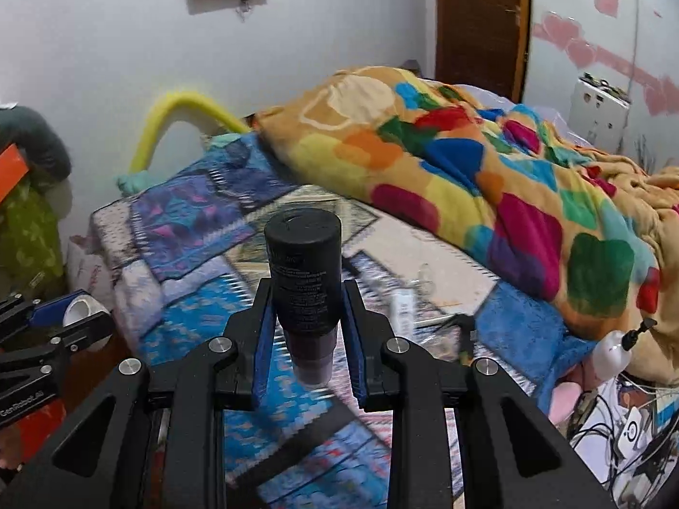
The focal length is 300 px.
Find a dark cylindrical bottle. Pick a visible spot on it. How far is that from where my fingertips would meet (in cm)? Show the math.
Where the fingertips would meet: pixel (305, 298), depth ≈ 12.9 cm
Dark cylindrical bottle: pixel (313, 272), depth ≈ 9.7 cm
Forward = object depth - fingertip depth = 9.7 - 12.9 = -3.2 cm
Right of the fingertips ≈ 0.2 cm
Down from the fingertips ≈ -1.8 cm
Distance = √(forward² + right² + down²) = √((-3.2)² + 0.2² + (-1.8)²) = 3.7 cm
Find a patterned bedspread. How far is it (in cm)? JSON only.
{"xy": [182, 246], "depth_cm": 48.2}
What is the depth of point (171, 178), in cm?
62.1
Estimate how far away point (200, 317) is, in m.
0.383
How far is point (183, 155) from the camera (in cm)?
128.2
